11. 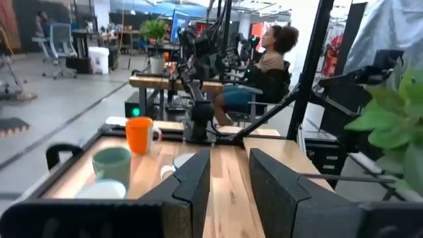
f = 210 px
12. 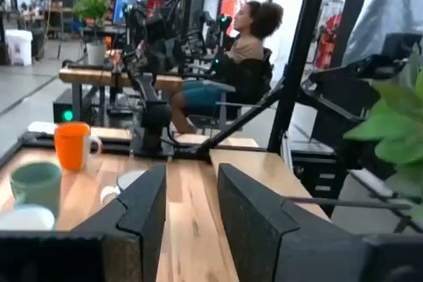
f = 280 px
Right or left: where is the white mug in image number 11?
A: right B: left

B

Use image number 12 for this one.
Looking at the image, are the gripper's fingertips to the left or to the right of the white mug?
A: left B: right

B

